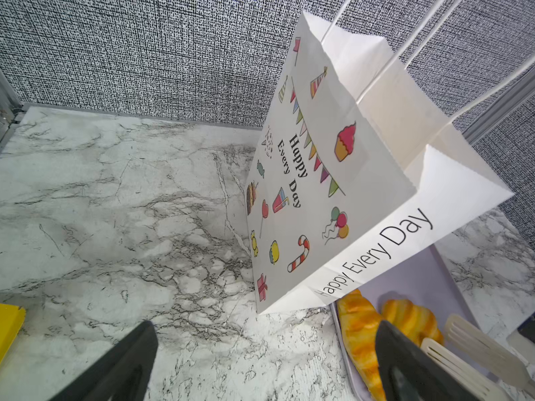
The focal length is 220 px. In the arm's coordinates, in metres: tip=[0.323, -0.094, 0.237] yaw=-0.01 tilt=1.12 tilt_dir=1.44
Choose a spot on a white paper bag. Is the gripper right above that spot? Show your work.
White paper bag: at (362, 185)
Spot straight below the gripper: (215, 368)
Gap right in the picture ≈ 0.059 m
Gap up in the picture ≈ 0.077 m
Picture right, in the arm's axes = (cos(yaw), sin(yaw)) = (cos(-0.01), sin(-0.01)) = (1.000, -0.010)
Picture up, in the arm's axes = (-sin(yaw), cos(yaw)) = (0.010, 1.000)
Move = gap right · picture right + gap up · picture up = 0.059 · (1.000, -0.010) + 0.077 · (0.010, 1.000) = (0.060, 0.076) m
Target = tip + move = (0.323, -0.094) + (0.060, 0.076) = (0.383, -0.018) m
Length of the move = √(0.060² + 0.076²) = 0.097 m
Lined up (within 0.02 m)? 0.097 ≥ 0.02, so no
